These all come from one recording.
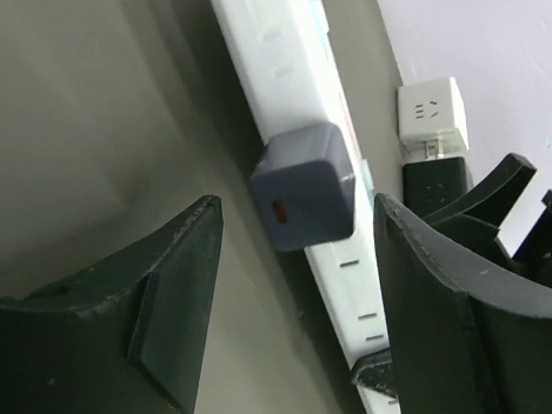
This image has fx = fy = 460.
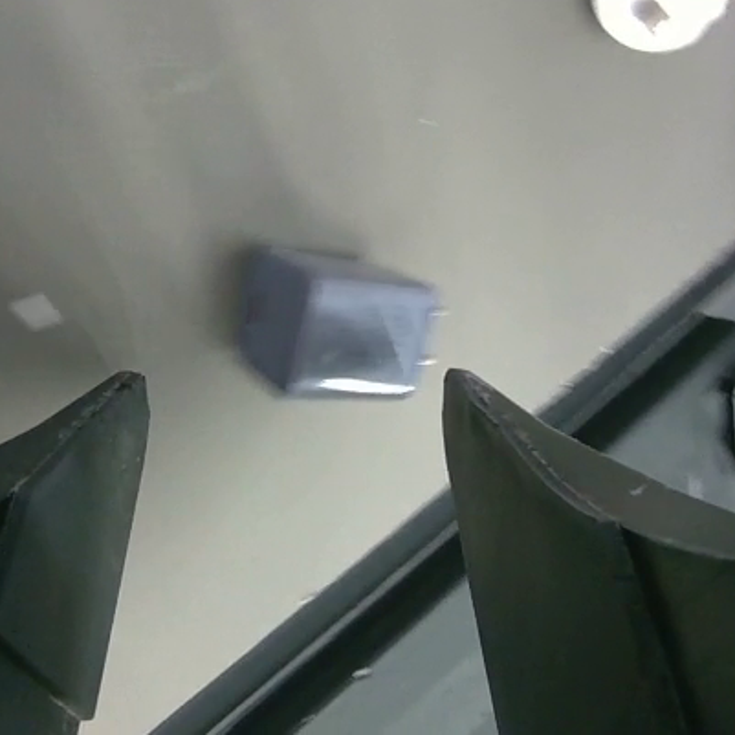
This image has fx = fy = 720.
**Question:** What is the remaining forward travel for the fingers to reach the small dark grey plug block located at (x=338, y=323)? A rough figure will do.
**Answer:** 1cm.

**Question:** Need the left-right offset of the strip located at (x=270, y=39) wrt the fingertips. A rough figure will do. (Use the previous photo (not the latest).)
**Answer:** Left by 1cm.

